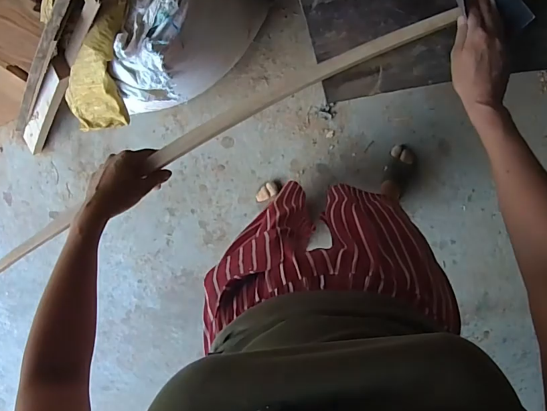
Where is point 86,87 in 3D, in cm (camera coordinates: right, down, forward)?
(-42.4, -27.3, 84.4)

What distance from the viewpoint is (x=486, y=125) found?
39.3 centimetres

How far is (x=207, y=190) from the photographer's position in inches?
51.68

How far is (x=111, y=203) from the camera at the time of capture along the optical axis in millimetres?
470

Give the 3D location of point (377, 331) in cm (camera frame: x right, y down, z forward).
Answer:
(8.8, 10.5, 32.6)

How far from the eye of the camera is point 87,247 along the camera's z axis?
42.8 centimetres

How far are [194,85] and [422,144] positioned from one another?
0.703 metres

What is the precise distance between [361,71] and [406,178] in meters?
0.777

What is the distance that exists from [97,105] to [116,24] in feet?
0.692

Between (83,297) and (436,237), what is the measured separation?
3.710 feet

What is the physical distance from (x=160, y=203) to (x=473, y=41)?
1100 millimetres

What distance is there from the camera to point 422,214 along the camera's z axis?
124.6cm

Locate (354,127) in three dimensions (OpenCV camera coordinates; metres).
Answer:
(0.248, -0.242, 1.239)

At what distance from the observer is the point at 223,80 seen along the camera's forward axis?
4.084ft

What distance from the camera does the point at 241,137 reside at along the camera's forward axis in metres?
1.272

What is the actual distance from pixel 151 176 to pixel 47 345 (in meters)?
0.268

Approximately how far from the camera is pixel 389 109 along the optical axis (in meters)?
1.209

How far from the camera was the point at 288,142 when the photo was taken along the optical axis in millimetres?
1262
